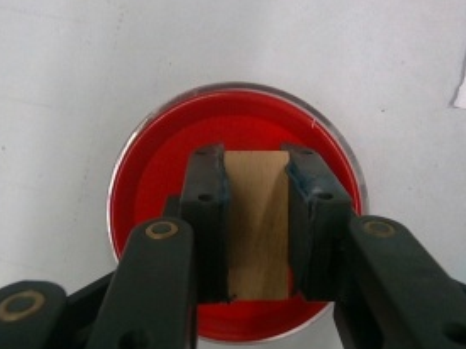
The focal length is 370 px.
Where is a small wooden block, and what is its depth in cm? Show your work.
Location: (256, 224)
Edge pixels: (256, 150), (260, 299)
Apparent size = √((260 - 256)² + (299 - 150)²) = 149 px
Real size ≈ 3.9 cm
Distance from the camera = focal length × real size / apparent size = 370 × 3.9 / 149 = 9.7 cm
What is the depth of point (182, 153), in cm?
11.2
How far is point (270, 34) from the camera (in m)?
0.117
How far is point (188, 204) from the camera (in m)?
0.073
